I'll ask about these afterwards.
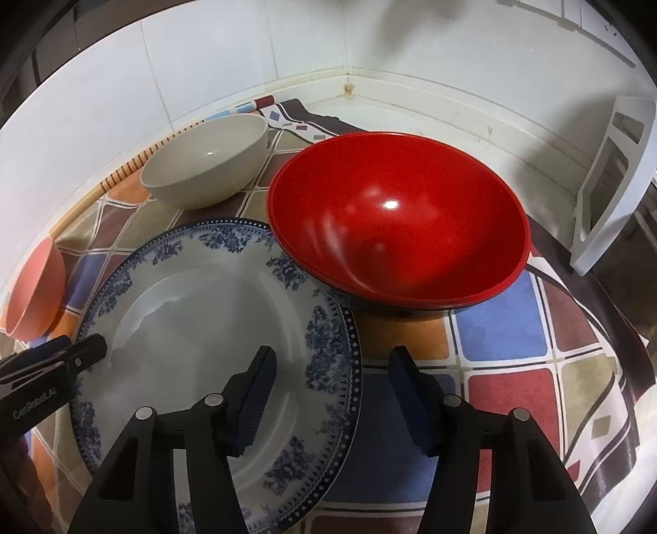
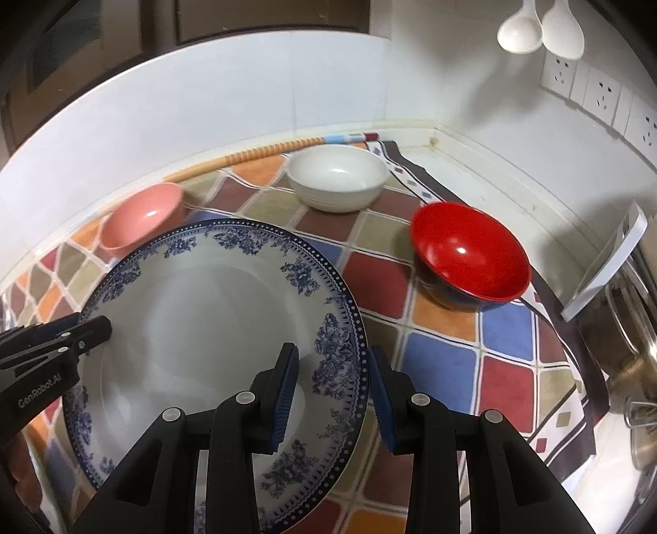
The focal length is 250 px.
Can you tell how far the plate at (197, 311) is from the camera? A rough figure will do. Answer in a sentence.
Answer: The plate at (197, 311) appears at a camera distance of 14cm.
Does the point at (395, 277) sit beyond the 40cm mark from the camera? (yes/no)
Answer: no
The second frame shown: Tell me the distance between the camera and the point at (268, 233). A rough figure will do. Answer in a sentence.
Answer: The point at (268, 233) is at a depth of 16cm.
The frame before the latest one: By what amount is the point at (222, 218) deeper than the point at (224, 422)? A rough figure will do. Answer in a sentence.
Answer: Along the optical axis, the point at (222, 218) is offset behind the point at (224, 422) by 10cm.
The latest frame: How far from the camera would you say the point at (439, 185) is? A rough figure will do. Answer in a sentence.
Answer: The camera is separated from the point at (439, 185) by 36cm.
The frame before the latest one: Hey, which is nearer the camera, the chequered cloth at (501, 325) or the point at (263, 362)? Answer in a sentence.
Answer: The nearer to the camera, of the chequered cloth at (501, 325) and the point at (263, 362), is the point at (263, 362).
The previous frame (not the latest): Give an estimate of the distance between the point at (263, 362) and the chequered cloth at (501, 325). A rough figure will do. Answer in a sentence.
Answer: The segment joining the point at (263, 362) and the chequered cloth at (501, 325) has a length of 13cm.
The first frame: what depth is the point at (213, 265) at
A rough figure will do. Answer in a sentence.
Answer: The camera is separated from the point at (213, 265) by 15cm.
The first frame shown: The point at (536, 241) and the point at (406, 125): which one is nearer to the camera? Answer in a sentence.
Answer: Of the point at (406, 125) and the point at (536, 241), the one nearer the lens is the point at (536, 241).
